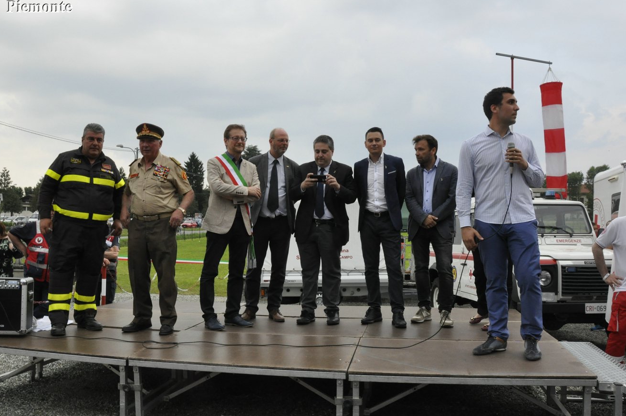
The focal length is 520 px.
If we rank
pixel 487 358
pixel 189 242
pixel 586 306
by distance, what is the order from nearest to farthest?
pixel 487 358 < pixel 586 306 < pixel 189 242

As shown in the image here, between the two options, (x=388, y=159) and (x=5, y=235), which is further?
(x=5, y=235)

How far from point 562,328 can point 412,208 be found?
5242 millimetres

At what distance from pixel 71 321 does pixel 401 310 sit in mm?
3489

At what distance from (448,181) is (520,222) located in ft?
4.92

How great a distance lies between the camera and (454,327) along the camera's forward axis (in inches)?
208

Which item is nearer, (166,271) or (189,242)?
(166,271)

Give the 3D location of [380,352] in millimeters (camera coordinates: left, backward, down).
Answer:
(-545, -4201, 1163)

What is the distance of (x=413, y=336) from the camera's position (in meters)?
4.82

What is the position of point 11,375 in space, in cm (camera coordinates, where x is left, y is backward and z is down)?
(295, -494, 163)

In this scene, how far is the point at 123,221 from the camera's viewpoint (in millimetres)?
5190

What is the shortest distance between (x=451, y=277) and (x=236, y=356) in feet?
7.85

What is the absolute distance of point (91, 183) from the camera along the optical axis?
4.93 metres

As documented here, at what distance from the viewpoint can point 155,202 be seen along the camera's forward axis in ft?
15.9

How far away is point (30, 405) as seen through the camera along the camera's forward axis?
15.2 feet

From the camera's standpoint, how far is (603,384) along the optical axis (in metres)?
3.53

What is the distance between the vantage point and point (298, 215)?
5408mm

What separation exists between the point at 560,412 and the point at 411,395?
4.18 ft

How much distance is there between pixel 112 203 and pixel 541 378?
13.2 feet

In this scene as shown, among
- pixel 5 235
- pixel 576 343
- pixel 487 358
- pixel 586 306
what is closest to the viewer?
pixel 487 358

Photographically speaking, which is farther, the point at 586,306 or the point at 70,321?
the point at 586,306

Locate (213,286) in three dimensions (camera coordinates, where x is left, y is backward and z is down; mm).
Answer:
(1007, -5194, 785)

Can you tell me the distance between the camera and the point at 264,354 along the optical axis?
13.4 ft
